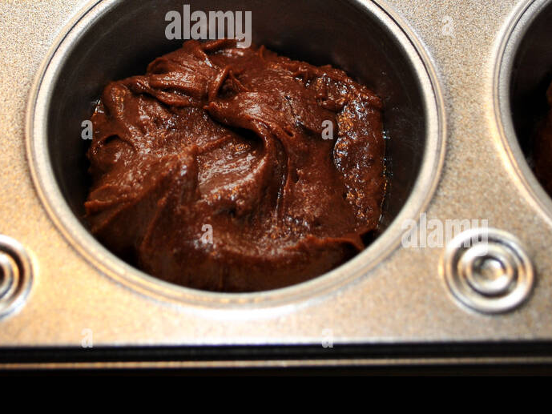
A grasp on the scoop of batter at pixel 235,167 requires a jaw opening of about 0.053m.
The scoop of batter at pixel 235,167 sits 0.198m from the camera.
